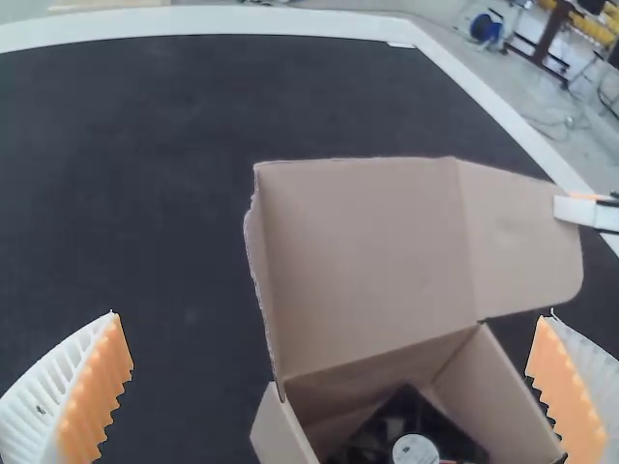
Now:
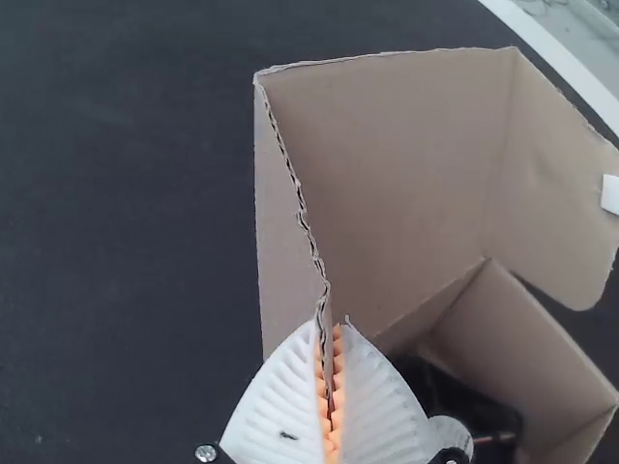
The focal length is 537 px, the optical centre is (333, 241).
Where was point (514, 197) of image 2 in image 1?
[500, 264]
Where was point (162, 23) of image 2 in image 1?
[230, 113]
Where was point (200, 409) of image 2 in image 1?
[246, 410]
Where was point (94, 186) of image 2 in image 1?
[172, 234]
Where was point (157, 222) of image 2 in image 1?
[223, 271]
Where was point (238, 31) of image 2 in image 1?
[294, 131]
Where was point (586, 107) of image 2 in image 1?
hidden
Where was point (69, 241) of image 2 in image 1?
[148, 272]
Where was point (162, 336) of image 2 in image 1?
[221, 354]
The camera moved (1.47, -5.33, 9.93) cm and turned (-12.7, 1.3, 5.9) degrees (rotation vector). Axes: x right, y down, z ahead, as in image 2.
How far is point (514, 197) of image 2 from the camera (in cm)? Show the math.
Same point in image 1: (500, 264)
Lens distortion: too large to triangulate
Depth by eye ≈ 26.0 cm
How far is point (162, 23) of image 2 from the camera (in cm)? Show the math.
Same point in image 1: (230, 113)
Lens distortion: too large to triangulate
Depth by eye ≈ 50.6 cm
